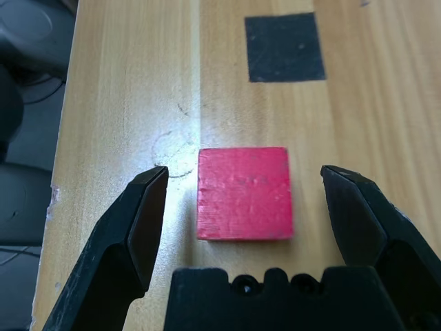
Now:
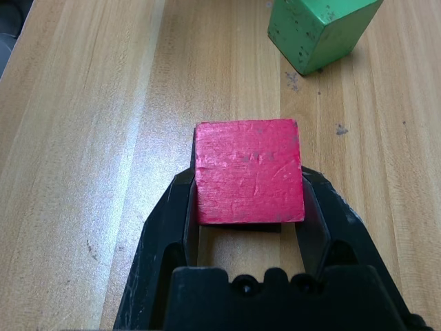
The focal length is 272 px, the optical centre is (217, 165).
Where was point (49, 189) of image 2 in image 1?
[138, 78]
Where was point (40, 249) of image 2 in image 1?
[141, 117]
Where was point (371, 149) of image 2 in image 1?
[390, 17]
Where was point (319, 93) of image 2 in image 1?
out of view
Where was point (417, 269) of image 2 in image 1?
[435, 95]
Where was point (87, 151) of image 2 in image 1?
[161, 48]
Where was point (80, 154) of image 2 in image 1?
[156, 51]
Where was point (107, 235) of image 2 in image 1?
[190, 102]
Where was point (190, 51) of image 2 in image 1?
out of view
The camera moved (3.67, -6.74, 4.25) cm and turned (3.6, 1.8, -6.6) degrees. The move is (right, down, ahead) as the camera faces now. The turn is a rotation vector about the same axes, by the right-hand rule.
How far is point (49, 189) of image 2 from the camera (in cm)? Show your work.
Same point in image 1: (138, 78)
Lens distortion: small
With the camera's turn undone = (138, 78) rotated by (-3.6, -1.8, 6.6) degrees = (140, 87)
Parallax in y = 87 − 189 = -102 px
Pixels from centre = 87 − 165 = -78 px
Depth = (focal length × move down − pixels from centre × move ahead) / parallax = (272 × (-6.74) − (-78) × 4.25) / (-102) = (-1833.28 − (-331.5)) / (-102) = -1501.78 / (-102) = 14.7 cm
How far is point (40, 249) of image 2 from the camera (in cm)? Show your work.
Same point in image 1: (141, 117)
Lens distortion: small
With the camera's turn undone = (141, 117) rotated by (-3.6, -1.8, 6.6) degrees = (138, 125)
Parallax in y = 125 − 249 = -124 px
Pixels from centre = 125 − 165 = -40 px
Depth = (focal length × move down − pixels from centre × move ahead) / parallax = (272 × (-6.74) − (-40) × 4.25) / (-124) = (-1833.28 − (-170)) / (-124) = -1663.28 / (-124) = 13.4 cm
